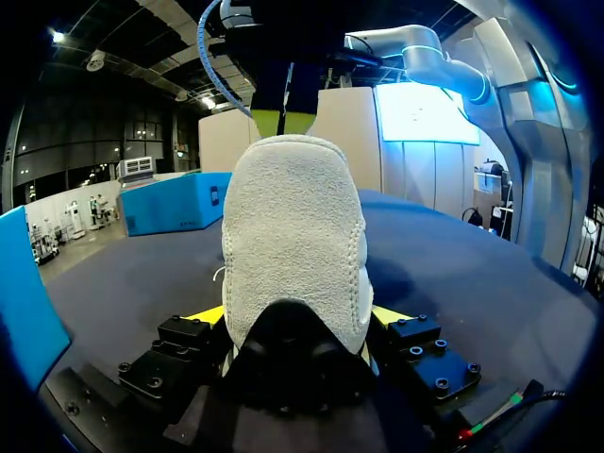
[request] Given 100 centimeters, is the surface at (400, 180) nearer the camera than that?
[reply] no
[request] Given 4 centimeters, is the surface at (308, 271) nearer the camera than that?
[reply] no
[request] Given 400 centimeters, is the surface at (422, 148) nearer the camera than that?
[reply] yes
